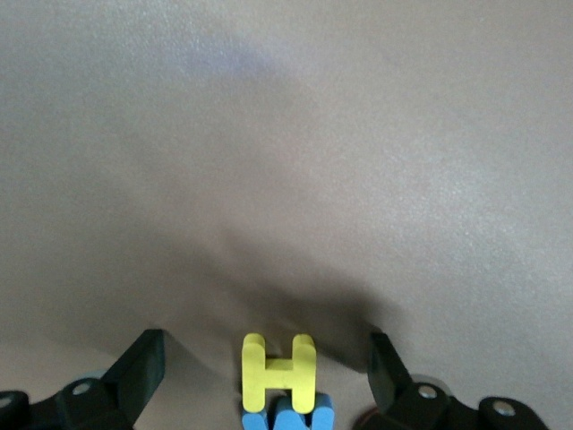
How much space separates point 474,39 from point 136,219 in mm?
138

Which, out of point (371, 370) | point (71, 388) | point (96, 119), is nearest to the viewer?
point (71, 388)

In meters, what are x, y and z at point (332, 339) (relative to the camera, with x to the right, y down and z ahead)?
(0.018, 0.050, 0.143)

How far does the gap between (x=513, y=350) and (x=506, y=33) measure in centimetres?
12.4

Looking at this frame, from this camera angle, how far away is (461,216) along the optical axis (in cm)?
13.3

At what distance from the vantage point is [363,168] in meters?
0.129

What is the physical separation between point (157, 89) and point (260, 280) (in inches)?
3.15

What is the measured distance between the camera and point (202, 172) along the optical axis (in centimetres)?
12.8

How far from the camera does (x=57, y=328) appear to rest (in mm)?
141

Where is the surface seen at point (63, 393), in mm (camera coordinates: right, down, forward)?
(-67, 52, 102)

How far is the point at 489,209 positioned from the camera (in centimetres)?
13.2

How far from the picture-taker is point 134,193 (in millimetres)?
130

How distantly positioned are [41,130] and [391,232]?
0.442ft

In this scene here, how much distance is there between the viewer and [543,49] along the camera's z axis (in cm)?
12.0

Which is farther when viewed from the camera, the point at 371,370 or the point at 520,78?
the point at 371,370

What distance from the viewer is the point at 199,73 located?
0.396ft

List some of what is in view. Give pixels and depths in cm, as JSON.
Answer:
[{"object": "blue letter", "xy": [285, 417], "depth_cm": 14.1}]

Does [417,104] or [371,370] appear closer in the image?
[417,104]
